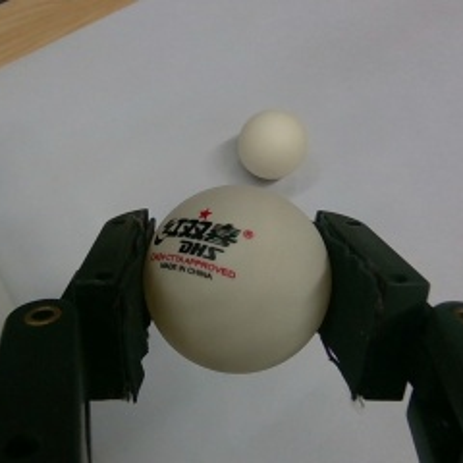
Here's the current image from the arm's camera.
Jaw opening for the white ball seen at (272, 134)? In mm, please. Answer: 38 millimeters
